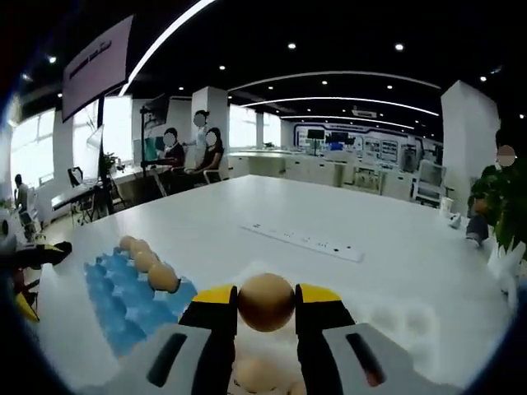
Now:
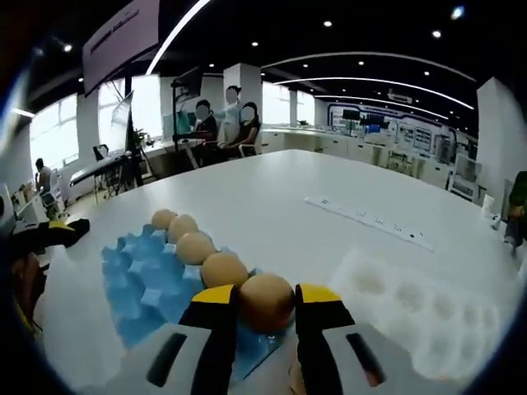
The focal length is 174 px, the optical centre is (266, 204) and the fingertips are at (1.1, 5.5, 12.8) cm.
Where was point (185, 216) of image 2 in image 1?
[142, 242]
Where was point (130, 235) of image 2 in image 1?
[104, 255]
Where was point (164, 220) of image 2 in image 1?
[129, 245]
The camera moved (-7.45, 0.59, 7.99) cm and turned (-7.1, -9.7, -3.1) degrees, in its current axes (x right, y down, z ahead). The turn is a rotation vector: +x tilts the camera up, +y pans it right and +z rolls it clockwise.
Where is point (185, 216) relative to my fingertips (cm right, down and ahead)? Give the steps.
In image 1: (142, 242)
Lens distortion: too large to triangulate
Depth by eye ≈ 20.3 cm
Right of the camera ≈ -10.2 cm
Down from the camera ≈ 1.6 cm
From the fingertips = (right, down, depth) − fingertips = (-10.2, 1.6, 20.3) − (1.1, 5.5, 12.8) = (-11.3, -3.9, 7.5) cm
Between the fingers? no
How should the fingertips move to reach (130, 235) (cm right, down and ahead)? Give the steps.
In image 1: (104, 255)
Lens distortion: too large to triangulate
Depth by eye ≈ 19.9 cm
Right of the camera ≈ -20.3 cm
Down from the camera ≈ 4.7 cm
From the fingertips = (right, down, depth) − fingertips = (-20.3, 4.7, 19.9) − (1.1, 5.5, 12.8) = (-21.4, -0.8, 7.1) cm
Between the fingers? no
